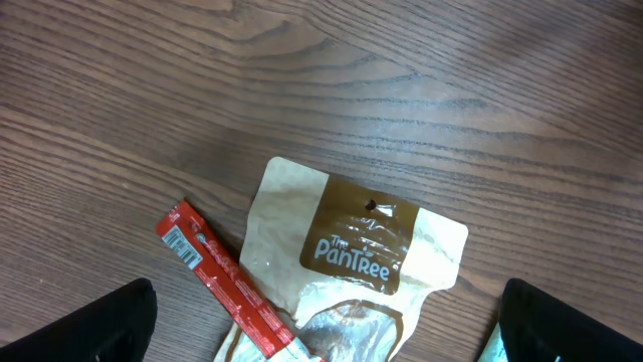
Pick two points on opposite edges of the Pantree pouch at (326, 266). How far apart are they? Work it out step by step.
Physical span ≈ 13.4 cm
Edges: (245, 239), (423, 300)
Span in pixels = √((423 − 245)² + (300 − 239)²) = 188 px
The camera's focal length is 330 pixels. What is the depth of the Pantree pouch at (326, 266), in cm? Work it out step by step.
Distance from the camera = focal length × physical span ÷ span in pixels = 330 × 13.4 ÷ 188 = 23.5 cm
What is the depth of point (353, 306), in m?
0.222
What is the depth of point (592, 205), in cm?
24.2
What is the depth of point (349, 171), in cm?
23.4
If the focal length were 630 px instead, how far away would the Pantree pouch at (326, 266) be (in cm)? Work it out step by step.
Distance from the camera = focal length × physical span ÷ span in pixels = 630 × 13.4 ÷ 188 = 44.9 cm
